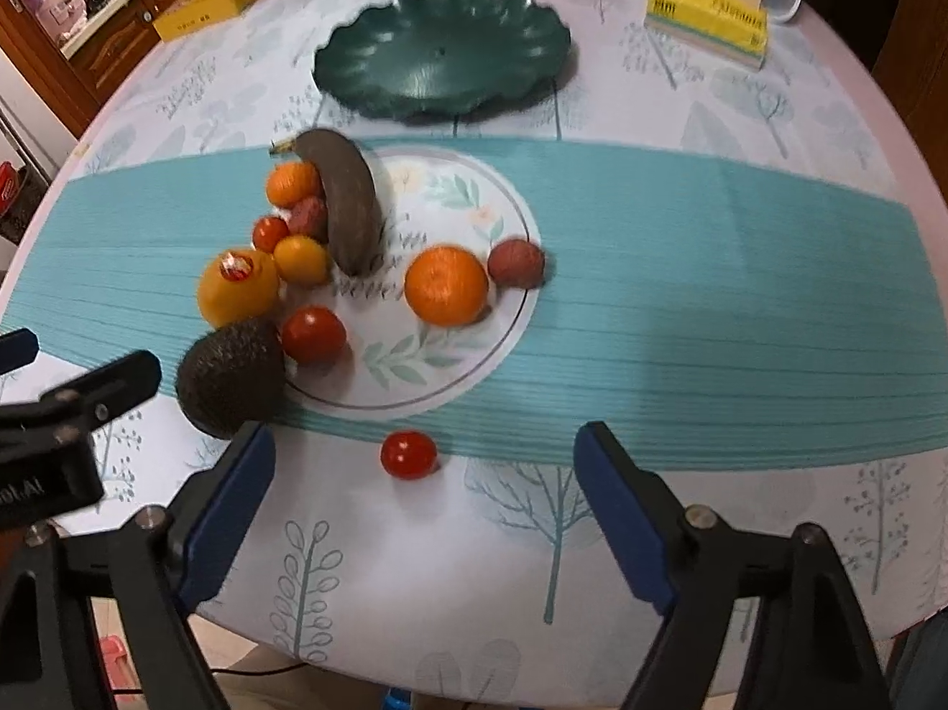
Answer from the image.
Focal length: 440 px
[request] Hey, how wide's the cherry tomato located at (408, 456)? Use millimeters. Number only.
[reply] 27
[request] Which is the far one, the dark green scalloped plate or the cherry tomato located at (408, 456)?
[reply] dark green scalloped plate
